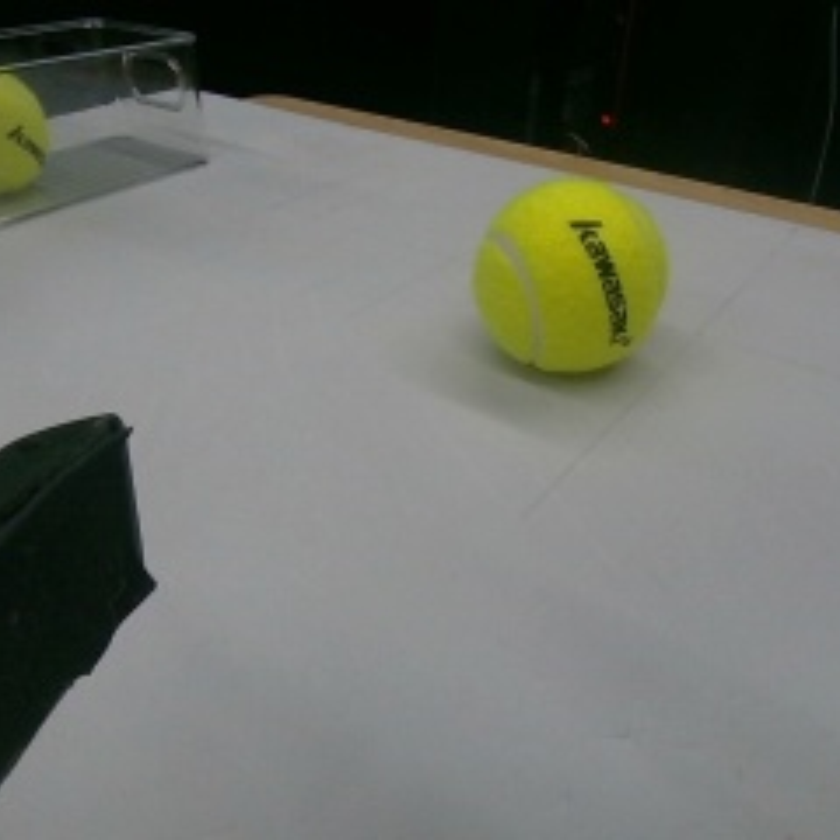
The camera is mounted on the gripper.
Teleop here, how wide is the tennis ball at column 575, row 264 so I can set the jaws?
64 mm
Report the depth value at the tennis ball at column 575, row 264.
237 mm
